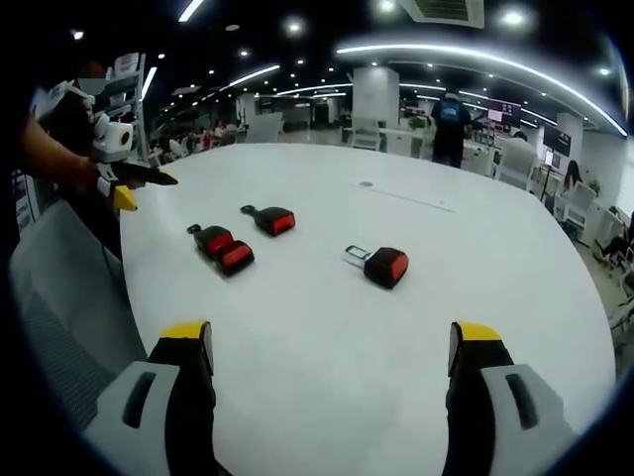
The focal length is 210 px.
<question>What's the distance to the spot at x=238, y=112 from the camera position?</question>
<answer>around 542.2 centimeters</answer>
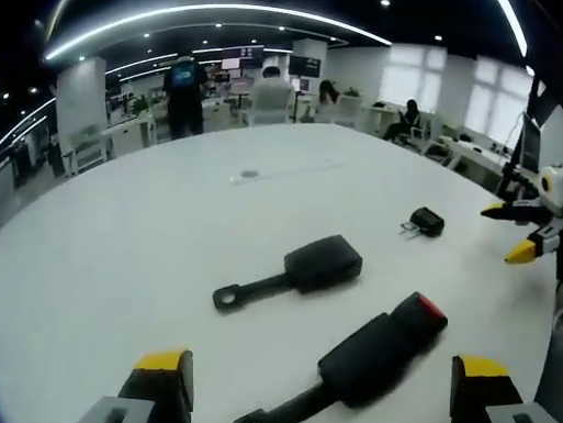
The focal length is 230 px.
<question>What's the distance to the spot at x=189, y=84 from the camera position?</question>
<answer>around 225.4 centimeters</answer>
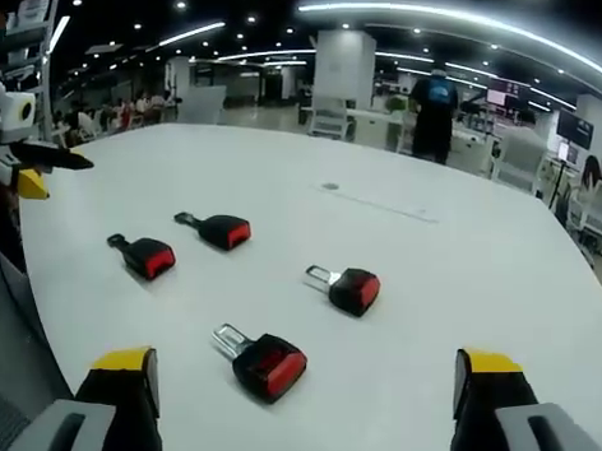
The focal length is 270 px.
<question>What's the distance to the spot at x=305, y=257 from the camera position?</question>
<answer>around 36.8 centimeters</answer>
